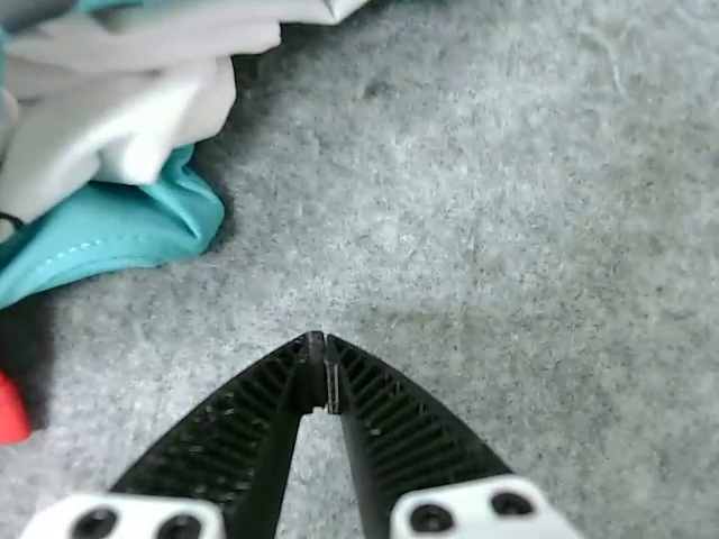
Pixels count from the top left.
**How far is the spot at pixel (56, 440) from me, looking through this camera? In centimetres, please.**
15.0 cm

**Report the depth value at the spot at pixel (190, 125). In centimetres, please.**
13.1 cm

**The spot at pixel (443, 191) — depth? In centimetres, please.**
14.7 cm

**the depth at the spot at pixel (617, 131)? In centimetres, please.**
14.4 cm

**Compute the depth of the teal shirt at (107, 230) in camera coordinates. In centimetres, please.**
13.2 cm

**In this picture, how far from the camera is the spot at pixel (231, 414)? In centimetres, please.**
9.7 cm

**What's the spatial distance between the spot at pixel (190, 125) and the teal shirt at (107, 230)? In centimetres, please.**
3.4 cm

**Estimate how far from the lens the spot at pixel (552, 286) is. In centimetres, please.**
14.2 cm

